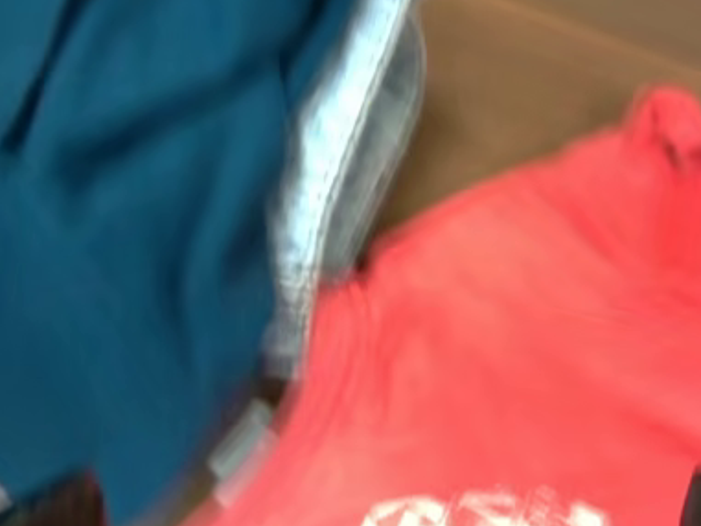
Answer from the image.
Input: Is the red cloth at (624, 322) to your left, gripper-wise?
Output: No.
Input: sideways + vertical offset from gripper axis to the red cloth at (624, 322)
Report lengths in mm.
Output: 114 mm to the right / 76 mm down.
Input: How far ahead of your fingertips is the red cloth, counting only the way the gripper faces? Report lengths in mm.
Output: 191 mm.
